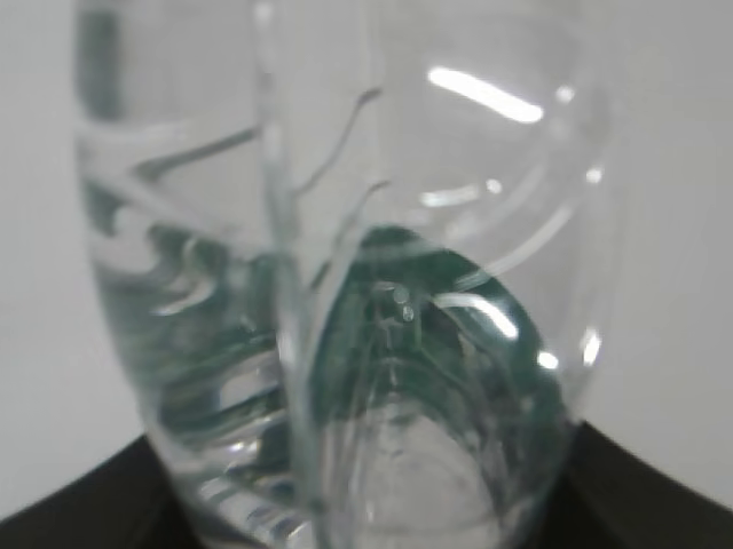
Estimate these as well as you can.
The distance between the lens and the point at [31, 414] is 28.7 cm.
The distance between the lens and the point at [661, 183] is 24.6 cm.
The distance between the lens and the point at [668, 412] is 23.2 cm.
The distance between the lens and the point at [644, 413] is 23.5 cm.
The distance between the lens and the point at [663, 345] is 23.6 cm.
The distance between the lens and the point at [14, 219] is 29.3 cm.
